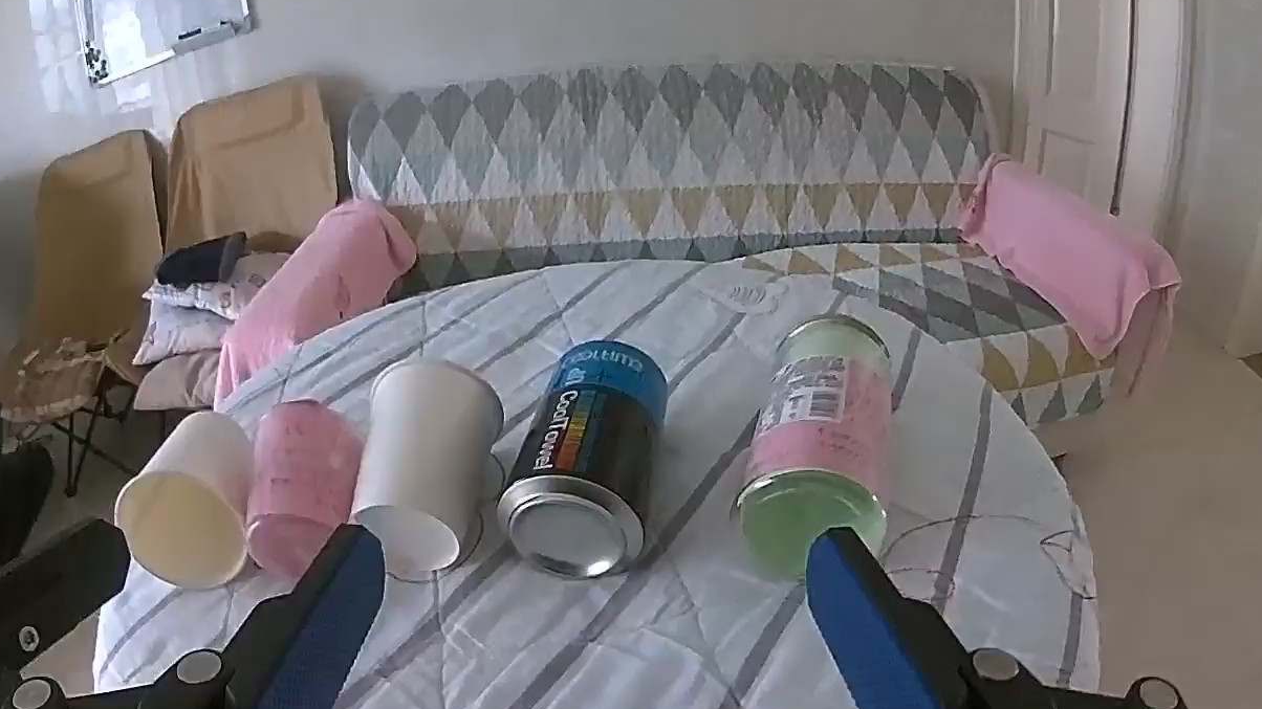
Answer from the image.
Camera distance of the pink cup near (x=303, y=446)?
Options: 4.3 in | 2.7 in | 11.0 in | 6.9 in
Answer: 11.0 in
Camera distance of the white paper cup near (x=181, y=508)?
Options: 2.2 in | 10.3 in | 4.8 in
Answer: 10.3 in
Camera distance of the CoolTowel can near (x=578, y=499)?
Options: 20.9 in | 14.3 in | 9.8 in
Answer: 9.8 in
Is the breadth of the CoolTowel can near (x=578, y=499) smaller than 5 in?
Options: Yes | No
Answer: Yes
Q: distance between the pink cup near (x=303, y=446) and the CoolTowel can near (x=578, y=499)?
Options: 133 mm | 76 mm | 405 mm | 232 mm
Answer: 133 mm
